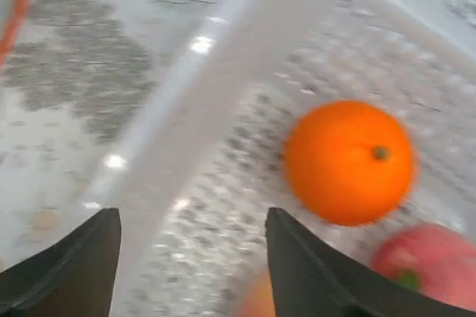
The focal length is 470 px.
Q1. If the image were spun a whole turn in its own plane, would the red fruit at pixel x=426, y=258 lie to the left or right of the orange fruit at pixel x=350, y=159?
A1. right

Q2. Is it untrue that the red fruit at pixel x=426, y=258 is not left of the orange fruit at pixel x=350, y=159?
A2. no

